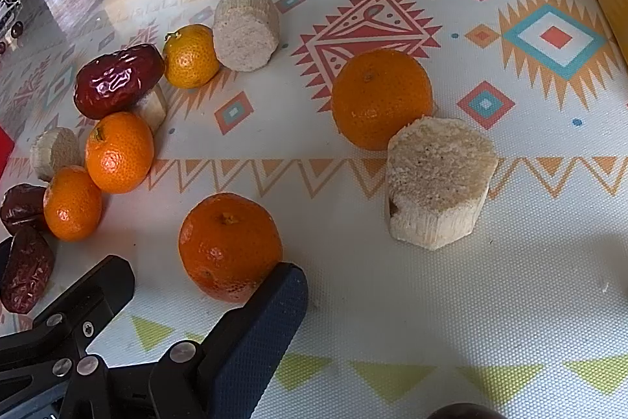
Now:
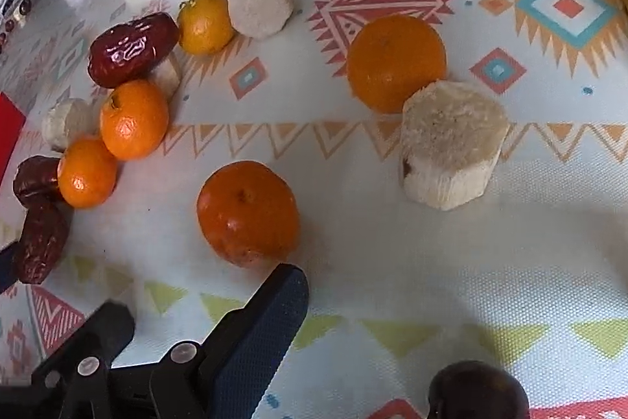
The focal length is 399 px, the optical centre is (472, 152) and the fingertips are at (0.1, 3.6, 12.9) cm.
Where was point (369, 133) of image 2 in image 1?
[355, 170]
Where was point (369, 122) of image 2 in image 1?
[355, 160]
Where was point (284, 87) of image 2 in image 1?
[270, 122]
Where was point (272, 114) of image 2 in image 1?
[257, 150]
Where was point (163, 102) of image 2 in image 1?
[149, 135]
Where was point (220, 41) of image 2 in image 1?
[205, 75]
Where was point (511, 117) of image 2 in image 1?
[500, 153]
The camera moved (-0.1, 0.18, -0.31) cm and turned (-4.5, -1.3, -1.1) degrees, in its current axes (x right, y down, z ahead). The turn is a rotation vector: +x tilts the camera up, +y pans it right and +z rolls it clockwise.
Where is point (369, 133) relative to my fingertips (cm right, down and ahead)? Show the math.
Match in image 1: (355, 170)
Lens distortion: small
Corrected for the turn = (355, 170) rotated by (4.5, 1.3, 1.1) degrees = (365, 136)
Parallax in x = 365 − 369 = -4 px, too small to triangulate
Estimated depth ≈ 14.4 cm
Right of the camera = (x − centre x) × depth / focal length = (369 − 472) × 14.4 / 399 = -3.7 cm
Down from the camera = (y − centre y) × depth / focal length = (133 − 152) × 14.4 / 399 = -0.7 cm
Offset = (right, down, depth) − fingertips = (-3.7, -0.7, 14.4) − (0.1, 3.6, 12.9) = (-3.8, -4.3, 1.5) cm
Between the fingers? no
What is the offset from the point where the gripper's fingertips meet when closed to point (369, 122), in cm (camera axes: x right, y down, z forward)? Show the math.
Match in image 1: (355, 160)
Lens distortion: small
Corrected for the turn = (355, 160) rotated by (4.5, 1.3, 1.1) degrees = (365, 127)
Parallax in y = 127 − 122 = 5 px, too small to triangulate
Estimated depth ≈ 14.7 cm
Right of the camera = (x − centre x) × depth / focal length = (369 − 472) × 14.7 / 399 = -3.8 cm
Down from the camera = (y − centre y) × depth / focal length = (122 − 152) × 14.7 / 399 = -1.1 cm
Offset = (right, down, depth) − fingertips = (-3.8, -1.1, 14.7) − (0.1, 3.6, 12.9) = (-3.9, -4.7, 1.8) cm
Between the fingers? no
